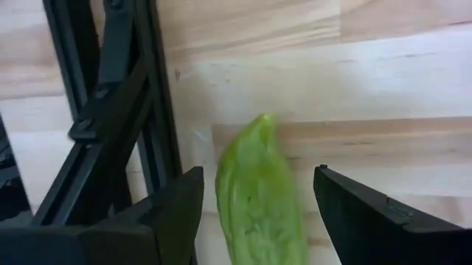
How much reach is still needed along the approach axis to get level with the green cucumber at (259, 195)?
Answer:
1.4 cm
